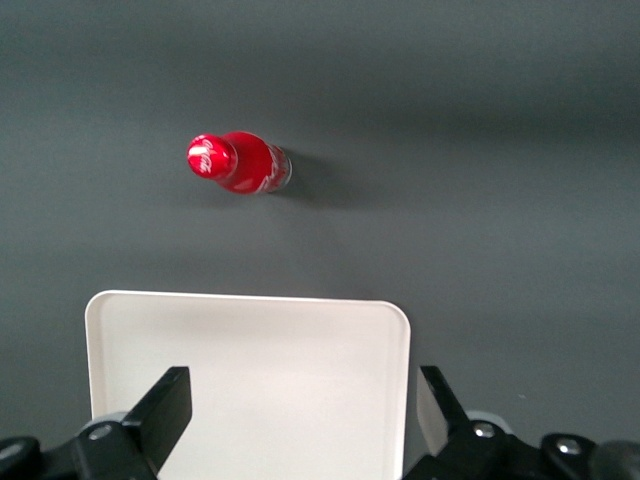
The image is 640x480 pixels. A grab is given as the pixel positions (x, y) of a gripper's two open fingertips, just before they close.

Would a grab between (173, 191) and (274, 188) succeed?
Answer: No

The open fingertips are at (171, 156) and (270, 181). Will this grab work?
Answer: Yes

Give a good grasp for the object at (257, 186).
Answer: [[189, 197], [265, 132]]

